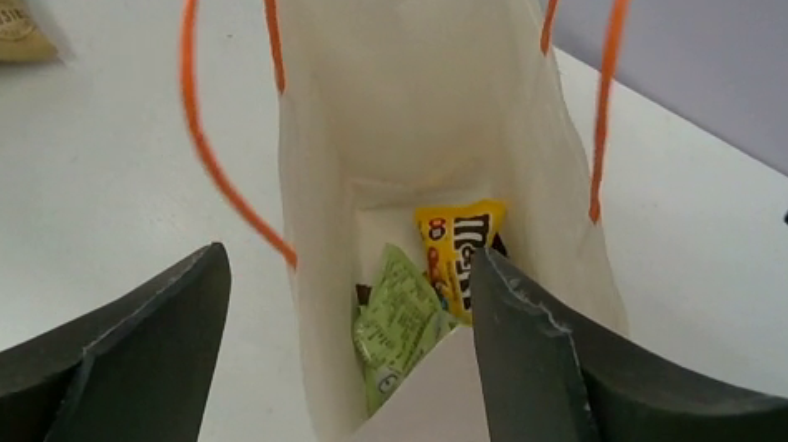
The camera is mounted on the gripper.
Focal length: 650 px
Input: Compare the paper bag seen at column 421, row 98 and the green packet seen at column 403, row 321: which is nearer the fingertips?
Output: The answer is the paper bag.
Input: How far to the left or right of where the gripper is pointing is the yellow-orange chip bag seen at column 454, row 231 in centimetres?
Output: Approximately 5.9 cm to the right.
Input: Would the gripper still be short of the yellow-orange chip bag seen at column 454, row 231 after advancing 10 cm in the direction it points?
Output: Yes.
